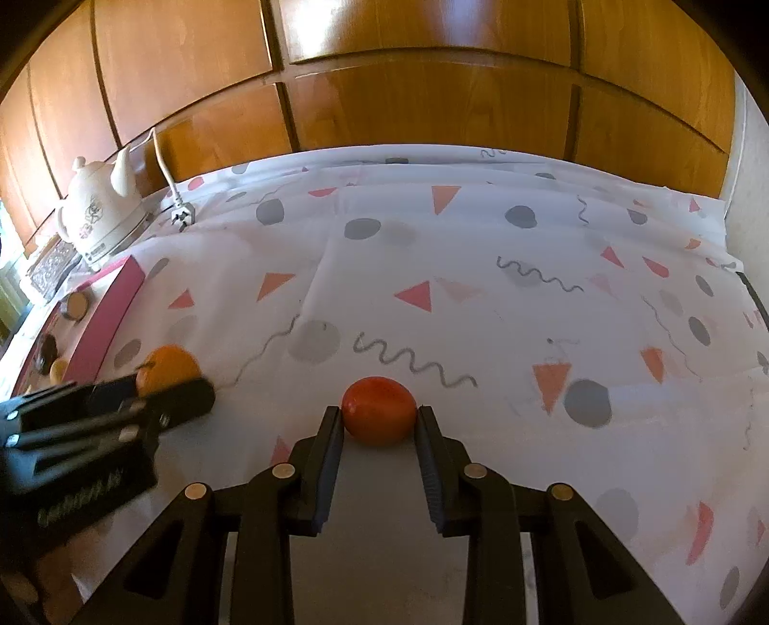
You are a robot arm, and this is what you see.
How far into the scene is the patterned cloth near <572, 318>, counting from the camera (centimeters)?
15.8 cm

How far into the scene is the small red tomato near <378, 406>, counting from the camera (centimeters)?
11.0 cm

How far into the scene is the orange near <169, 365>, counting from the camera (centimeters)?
12.0 cm

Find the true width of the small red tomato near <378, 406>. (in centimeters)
2.9 cm

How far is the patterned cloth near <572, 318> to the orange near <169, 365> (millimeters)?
232 mm

